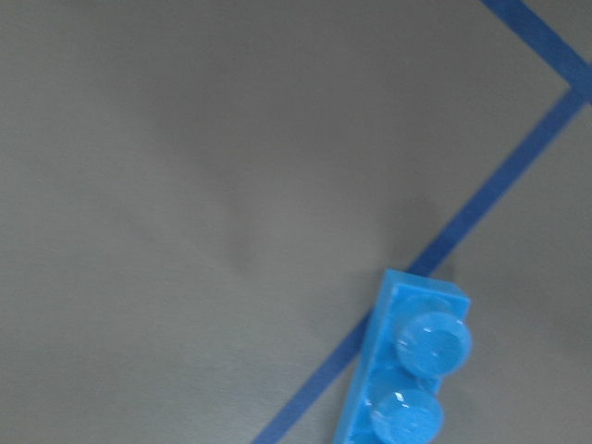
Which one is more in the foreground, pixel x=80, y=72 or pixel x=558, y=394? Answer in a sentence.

Pixel x=80, y=72 is closer.

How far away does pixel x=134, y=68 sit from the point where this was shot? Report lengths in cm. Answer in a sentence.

Pixel x=134, y=68 sits about 16.9 cm away.

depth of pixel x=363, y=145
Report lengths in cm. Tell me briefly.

Depth: 17.7 cm.

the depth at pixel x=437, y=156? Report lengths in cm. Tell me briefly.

Approximately 17.9 cm.

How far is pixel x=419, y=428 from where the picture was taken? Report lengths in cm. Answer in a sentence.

Its depth is about 16.4 cm.

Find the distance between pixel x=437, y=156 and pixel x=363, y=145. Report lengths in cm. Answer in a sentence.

It's about 3.2 cm.

